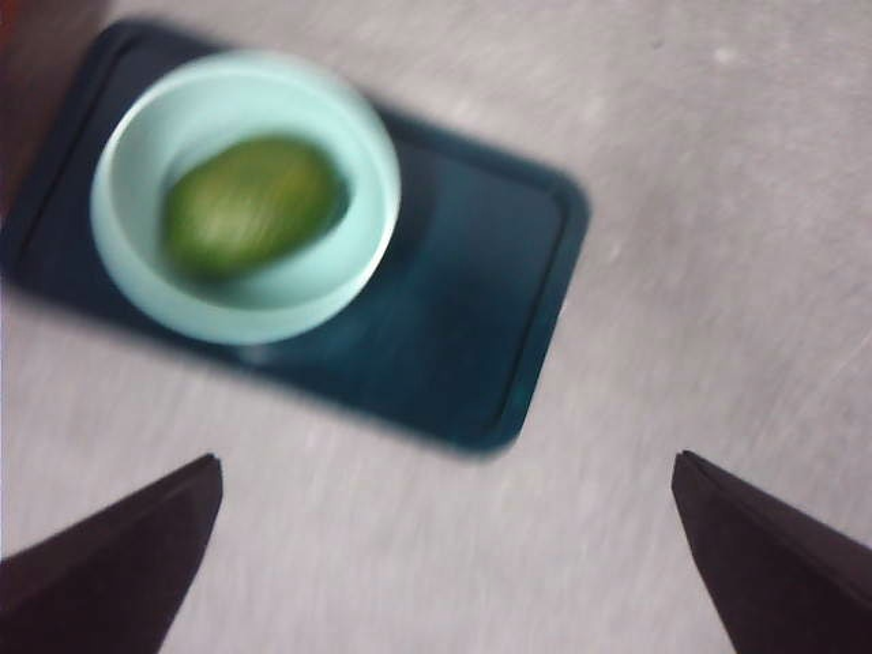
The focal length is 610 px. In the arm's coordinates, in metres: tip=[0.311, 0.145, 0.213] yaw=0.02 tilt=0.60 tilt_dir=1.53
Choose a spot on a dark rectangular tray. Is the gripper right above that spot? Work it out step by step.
Dark rectangular tray: pixel (438, 350)
Where the gripper would land: (429, 467)
Gap right in the image ≈ 0.003 m
Gap up in the image ≈ 0.058 m
Image right, in the arm's axes = (cos(yaw), sin(yaw)) = (cos(0.02), sin(0.02)) = (1.000, 0.020)
Image up, in the arm's axes = (-sin(yaw), cos(yaw)) = (-0.020, 1.000)
Move = gap right × image right + gap up × image up = 0.003 × (1.000, 0.020) + 0.058 × (-0.020, 1.000) = (0.002, 0.058) m
Target = tip + move = (0.311, 0.145) + (0.002, 0.058) = (0.313, 0.203) m
Distance to move = √(0.002² + 0.058²) = 0.058 m
Lined up (within 0.02 m)? 0.058 ≥ 0.02, so no
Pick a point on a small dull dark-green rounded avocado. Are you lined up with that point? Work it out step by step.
Small dull dark-green rounded avocado: pixel (265, 196)
Where the gripper would land: (429, 467)
Gap right in the image ≈ -0.074 m
Gap up in the image ≈ 0.112 m
Image right, in the arm's axes = (cos(yaw), sin(yaw)) = (cos(0.02), sin(0.02)) = (1.000, 0.020)
Image up, in the arm's axes = (-sin(yaw), cos(yaw)) = (-0.020, 1.000)
Move = gap right × image right + gap up × image up = -0.074 × (1.000, 0.020) + 0.112 × (-0.020, 1.000) = (-0.076, 0.111) m
Target = tip + move = (0.311, 0.145) + (-0.076, 0.111) = (0.235, 0.256) m
Distance to move = √((-0.076)² + 0.111²) = 0.135 m
Lined up (within 0.02 m)? 0.135 ≥ 0.02, so no
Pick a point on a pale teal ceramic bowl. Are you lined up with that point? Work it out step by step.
Pale teal ceramic bowl: pixel (220, 101)
Where the gripper would land: (429, 467)
Gap right in the image ≈ -0.095 m
Gap up in the image ≈ 0.154 m
Image right, in the arm's axes = (cos(yaw), sin(yaw)) = (cos(0.02), sin(0.02)) = (1.000, 0.020)
Image up, in the arm's axes = (-sin(yaw), cos(yaw)) = (-0.020, 1.000)
Move = gap right × image right + gap up × image up = -0.095 × (1.000, 0.020) + 0.154 × (-0.020, 1.000) = (-0.098, 0.152) m
Target = tip + move = (0.311, 0.145) + (-0.098, 0.152) = (0.213, 0.297) m
Distance to move = √((-0.098)² + 0.152²) = 0.181 m
Lined up (within 0.02 m)? 0.181 ≥ 0.02, so no
